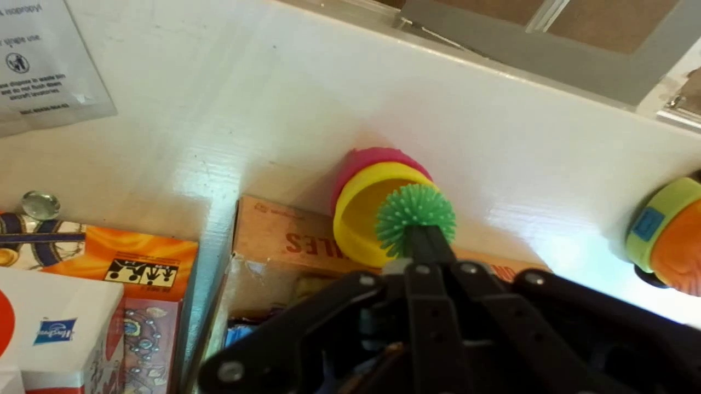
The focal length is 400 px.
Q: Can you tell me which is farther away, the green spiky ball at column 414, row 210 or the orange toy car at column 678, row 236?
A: The orange toy car, it's more distant.
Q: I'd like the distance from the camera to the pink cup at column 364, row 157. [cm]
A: It's 22.4 cm away.
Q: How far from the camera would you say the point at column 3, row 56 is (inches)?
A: Depth: 7.2 in.
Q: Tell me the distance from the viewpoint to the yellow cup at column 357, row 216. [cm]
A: Roughly 21.7 cm.
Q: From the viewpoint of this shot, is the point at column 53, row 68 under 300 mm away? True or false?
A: True
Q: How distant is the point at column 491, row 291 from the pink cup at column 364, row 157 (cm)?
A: Around 12.5 cm, point to point.
